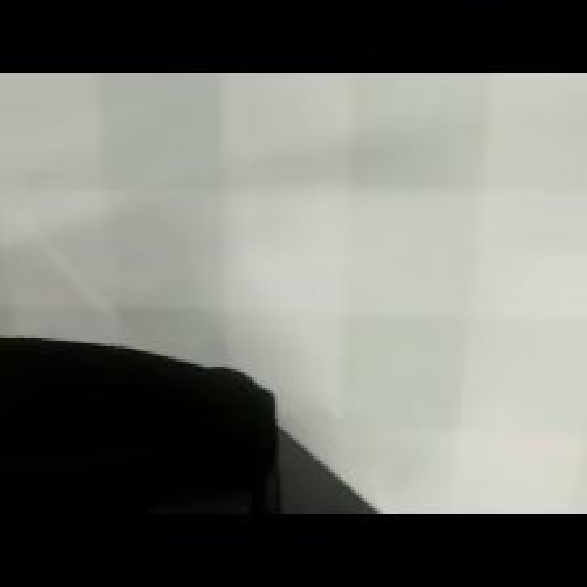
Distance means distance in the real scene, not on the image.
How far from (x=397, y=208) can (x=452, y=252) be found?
2.4cm

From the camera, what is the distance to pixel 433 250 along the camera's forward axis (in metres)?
0.203

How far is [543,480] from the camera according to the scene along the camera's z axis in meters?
0.225

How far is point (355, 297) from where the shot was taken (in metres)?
0.212

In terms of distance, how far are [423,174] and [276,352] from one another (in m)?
0.080

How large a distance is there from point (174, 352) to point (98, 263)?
43 mm

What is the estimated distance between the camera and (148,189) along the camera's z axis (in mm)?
209

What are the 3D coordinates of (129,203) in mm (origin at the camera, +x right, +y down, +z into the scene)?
(-44, -43, 211)

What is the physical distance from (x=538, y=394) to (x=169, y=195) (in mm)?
148

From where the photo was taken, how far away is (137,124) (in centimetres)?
20.2

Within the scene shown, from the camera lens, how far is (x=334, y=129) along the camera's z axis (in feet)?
0.640

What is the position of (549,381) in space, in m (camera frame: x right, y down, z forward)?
(0.104, 0.019, 0.212)

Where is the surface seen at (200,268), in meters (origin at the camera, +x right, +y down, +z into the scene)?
(-0.020, -0.021, 0.215)

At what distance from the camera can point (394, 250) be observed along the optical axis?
20.5cm

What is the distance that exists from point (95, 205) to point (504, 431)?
169 mm

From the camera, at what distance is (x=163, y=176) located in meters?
0.206

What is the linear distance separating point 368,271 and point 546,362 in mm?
70

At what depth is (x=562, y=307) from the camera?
0.204m
